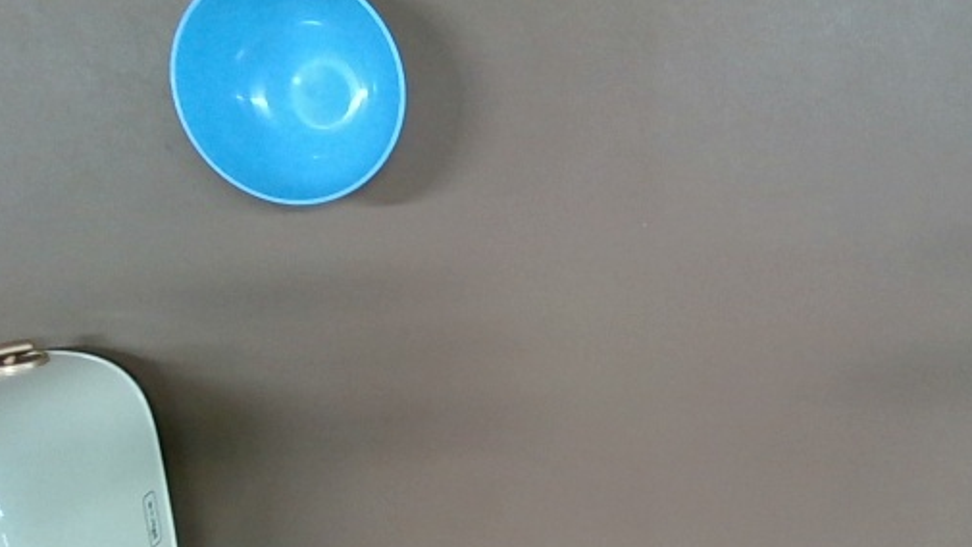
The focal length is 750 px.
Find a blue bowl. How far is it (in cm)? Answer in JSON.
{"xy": [287, 72], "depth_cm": 47.4}
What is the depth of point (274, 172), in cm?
47.0
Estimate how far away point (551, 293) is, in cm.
52.6
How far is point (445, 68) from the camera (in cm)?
48.4
